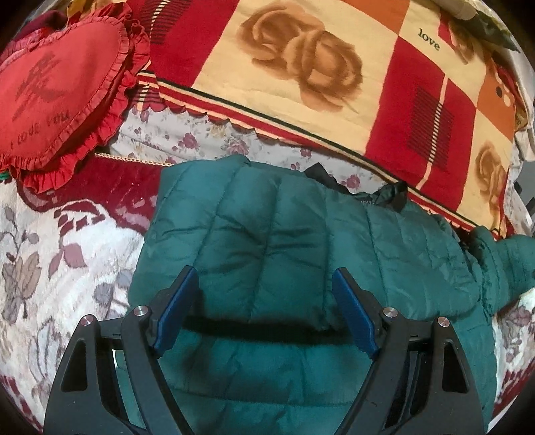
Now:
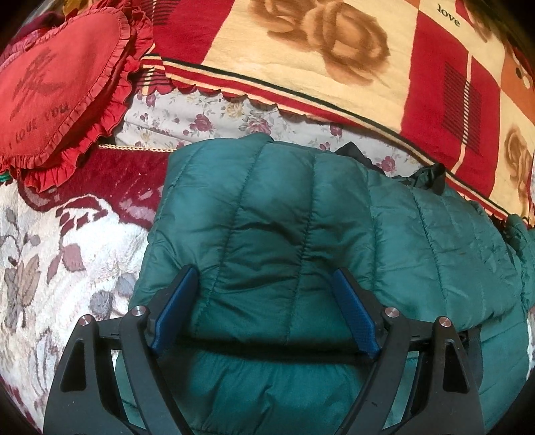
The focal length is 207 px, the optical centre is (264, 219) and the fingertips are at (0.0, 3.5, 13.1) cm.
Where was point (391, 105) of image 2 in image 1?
[358, 129]
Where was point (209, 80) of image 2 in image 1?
[197, 103]
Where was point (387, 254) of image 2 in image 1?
[336, 256]
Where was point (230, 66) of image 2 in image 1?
[216, 91]
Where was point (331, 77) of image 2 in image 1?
[305, 104]
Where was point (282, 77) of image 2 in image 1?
[260, 103]
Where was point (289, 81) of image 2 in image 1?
[266, 107]
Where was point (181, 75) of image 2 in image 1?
[173, 96]
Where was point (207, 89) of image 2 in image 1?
[195, 111]
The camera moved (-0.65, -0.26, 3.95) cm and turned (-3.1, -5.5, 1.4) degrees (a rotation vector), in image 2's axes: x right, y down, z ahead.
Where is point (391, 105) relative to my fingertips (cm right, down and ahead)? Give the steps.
Same point in image 1: (358, 129)
Lens distortion: too large to triangulate
Depth by eye ≈ 20.2 cm
Right of the camera ≈ 16.5 cm
Down from the camera ≈ -14.8 cm
From the fingertips = (right, down, depth) - fingertips = (16.5, -14.8, 20.2) - (0.0, 3.5, 13.1) = (16.5, -18.3, 7.1) cm
Between the fingers? no
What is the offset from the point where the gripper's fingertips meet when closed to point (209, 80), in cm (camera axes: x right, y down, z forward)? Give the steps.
Same point in image 1: (197, 103)
Lens distortion: too large to triangulate
Depth by eye ≈ 21.2 cm
Right of the camera ≈ -7.1 cm
Down from the camera ≈ -17.6 cm
From the fingertips = (right, down, depth) - fingertips = (-7.1, -17.6, 21.2) - (0.0, 3.5, 13.1) = (-7.1, -21.1, 8.1) cm
Between the fingers? no
